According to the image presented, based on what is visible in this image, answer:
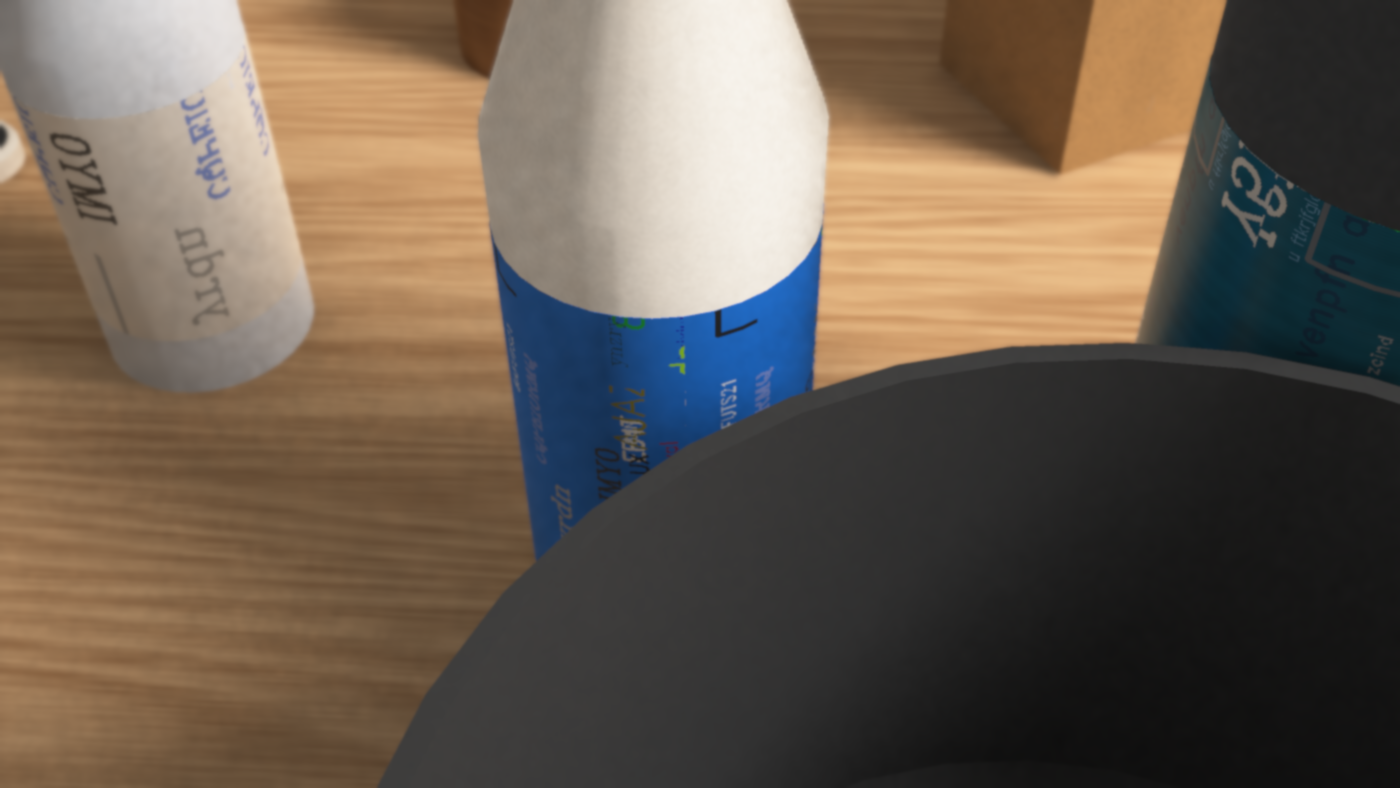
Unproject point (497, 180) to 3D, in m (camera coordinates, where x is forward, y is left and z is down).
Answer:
(0.202, 0.027, -0.028)

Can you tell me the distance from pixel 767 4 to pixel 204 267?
15.6cm

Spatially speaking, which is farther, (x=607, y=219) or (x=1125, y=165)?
(x=1125, y=165)

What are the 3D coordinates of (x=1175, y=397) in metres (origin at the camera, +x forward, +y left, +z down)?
(0.197, -0.061, 0.000)

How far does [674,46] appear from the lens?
18.4 centimetres

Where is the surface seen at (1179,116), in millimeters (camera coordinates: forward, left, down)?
(378, -118, -68)

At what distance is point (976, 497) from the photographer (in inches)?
8.25

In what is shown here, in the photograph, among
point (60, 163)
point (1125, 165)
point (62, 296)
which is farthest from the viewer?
point (1125, 165)

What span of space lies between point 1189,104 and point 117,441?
0.853ft

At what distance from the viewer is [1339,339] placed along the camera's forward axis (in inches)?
7.58

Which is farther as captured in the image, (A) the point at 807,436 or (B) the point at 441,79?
(B) the point at 441,79

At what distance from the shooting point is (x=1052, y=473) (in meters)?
0.207

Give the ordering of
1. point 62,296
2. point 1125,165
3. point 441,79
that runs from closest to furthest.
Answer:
point 62,296 < point 1125,165 < point 441,79

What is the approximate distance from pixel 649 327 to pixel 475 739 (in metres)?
0.063

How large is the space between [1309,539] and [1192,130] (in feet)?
0.189

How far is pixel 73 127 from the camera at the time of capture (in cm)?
27.6

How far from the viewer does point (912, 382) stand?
0.628ft

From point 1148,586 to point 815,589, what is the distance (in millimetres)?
50

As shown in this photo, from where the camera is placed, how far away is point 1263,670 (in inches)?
8.94

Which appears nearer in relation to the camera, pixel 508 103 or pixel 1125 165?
pixel 508 103

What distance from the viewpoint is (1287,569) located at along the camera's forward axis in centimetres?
21.2

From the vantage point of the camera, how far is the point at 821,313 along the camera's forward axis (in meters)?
0.340

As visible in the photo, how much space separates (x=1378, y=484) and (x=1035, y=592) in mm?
50
